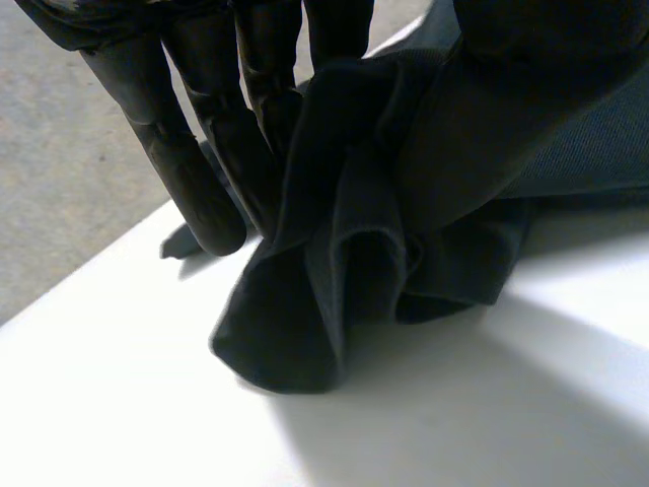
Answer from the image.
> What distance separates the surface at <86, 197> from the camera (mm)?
Around 556 mm.
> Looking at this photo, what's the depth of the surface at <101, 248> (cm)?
Around 57.9 cm.
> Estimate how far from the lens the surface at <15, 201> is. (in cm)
Around 52.2 cm.
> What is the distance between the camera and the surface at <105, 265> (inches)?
Around 20.5 in.
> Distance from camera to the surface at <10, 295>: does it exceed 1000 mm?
No.
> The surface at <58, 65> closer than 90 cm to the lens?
Yes.
